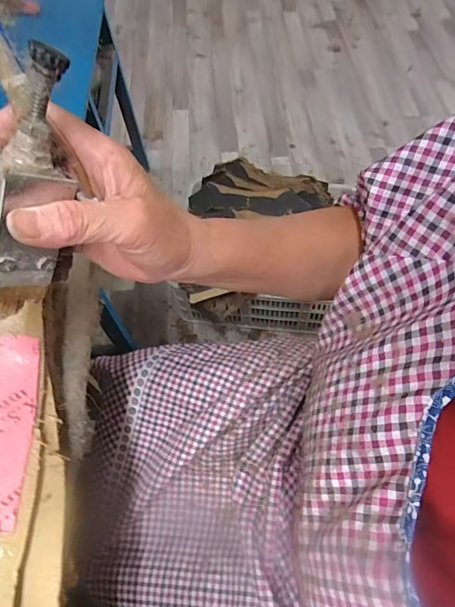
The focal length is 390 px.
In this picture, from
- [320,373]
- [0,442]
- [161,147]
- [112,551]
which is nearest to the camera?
[0,442]

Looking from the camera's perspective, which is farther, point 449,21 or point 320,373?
point 449,21

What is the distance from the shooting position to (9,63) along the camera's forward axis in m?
0.205

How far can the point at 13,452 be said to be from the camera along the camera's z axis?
25.8cm

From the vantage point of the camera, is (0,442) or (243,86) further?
(243,86)

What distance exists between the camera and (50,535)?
9.53 inches

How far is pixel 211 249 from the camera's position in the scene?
10.88 inches

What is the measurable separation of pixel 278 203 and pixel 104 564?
913mm

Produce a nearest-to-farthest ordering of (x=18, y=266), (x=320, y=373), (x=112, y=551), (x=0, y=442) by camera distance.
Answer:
1. (x=18, y=266)
2. (x=0, y=442)
3. (x=320, y=373)
4. (x=112, y=551)

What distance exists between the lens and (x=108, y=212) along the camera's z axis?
0.705 ft

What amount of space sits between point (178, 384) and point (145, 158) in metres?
1.232

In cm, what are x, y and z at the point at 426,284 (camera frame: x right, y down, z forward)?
(12.7, -1.1, 24.2)

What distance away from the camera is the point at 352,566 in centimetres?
19.7

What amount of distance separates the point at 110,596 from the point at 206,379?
0.293m

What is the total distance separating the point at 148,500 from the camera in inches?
19.85

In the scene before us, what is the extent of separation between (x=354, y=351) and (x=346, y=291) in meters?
0.047

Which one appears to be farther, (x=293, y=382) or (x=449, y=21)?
(x=449, y=21)

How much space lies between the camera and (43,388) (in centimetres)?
29.7

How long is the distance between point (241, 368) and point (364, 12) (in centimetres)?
229.3

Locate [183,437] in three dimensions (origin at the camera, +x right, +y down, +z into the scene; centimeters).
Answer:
(-5.5, 17.1, 47.7)

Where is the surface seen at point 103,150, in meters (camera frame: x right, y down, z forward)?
(-0.069, -0.085, 0.233)

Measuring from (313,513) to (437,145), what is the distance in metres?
0.267

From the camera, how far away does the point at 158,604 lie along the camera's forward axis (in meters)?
0.430
